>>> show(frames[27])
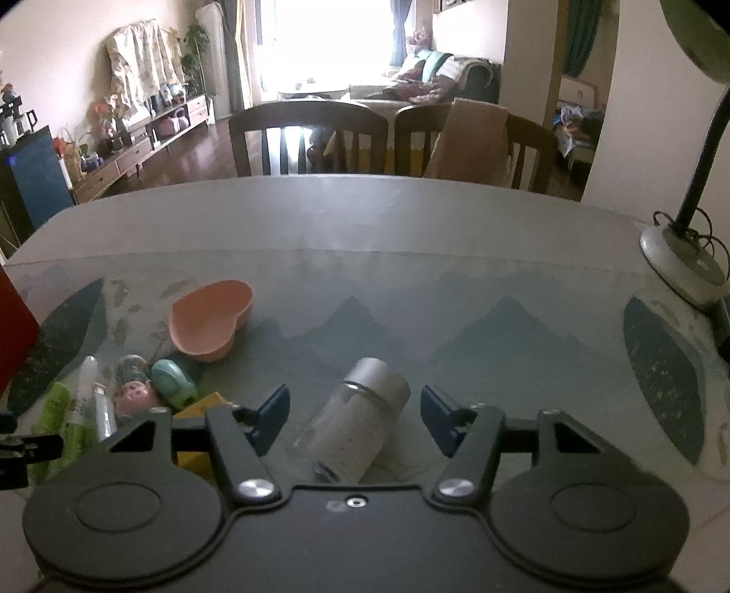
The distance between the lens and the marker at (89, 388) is 19.5 cm.
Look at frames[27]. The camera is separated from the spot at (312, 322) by 26.3 cm.
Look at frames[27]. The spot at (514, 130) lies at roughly 73.6 cm from the camera.
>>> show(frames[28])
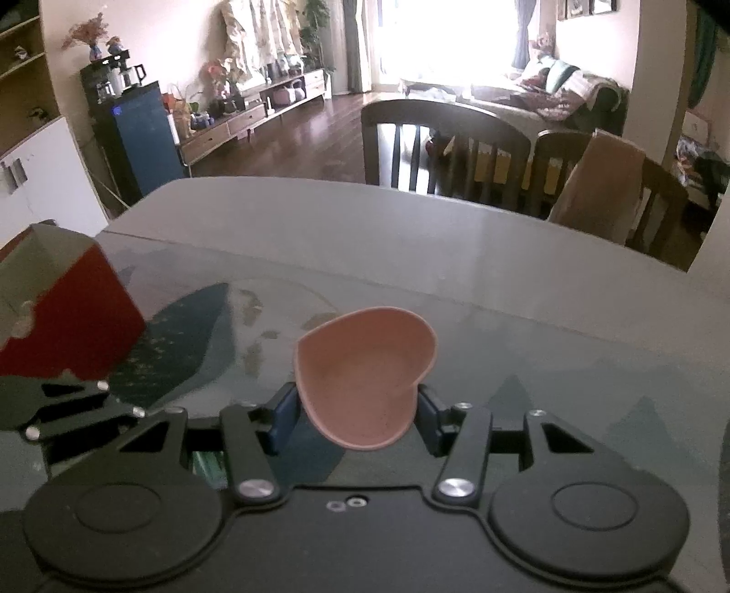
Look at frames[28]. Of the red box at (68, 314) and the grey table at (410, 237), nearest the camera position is the red box.
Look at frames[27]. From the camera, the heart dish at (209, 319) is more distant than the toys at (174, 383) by 5.9 cm.
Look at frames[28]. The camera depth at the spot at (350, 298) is 31.2 cm.
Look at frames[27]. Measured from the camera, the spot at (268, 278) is 30.0 cm away.
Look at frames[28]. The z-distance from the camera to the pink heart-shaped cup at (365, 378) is 14.7 cm.
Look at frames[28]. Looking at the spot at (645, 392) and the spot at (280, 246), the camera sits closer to the spot at (645, 392).
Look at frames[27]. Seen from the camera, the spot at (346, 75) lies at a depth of 347.6 cm.
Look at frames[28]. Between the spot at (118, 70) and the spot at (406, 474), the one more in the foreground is the spot at (406, 474).
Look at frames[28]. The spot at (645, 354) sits 23.9 cm from the camera.
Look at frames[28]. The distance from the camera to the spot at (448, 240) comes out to 36.2 cm.
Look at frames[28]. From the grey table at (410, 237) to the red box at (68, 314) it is 35.3 cm.
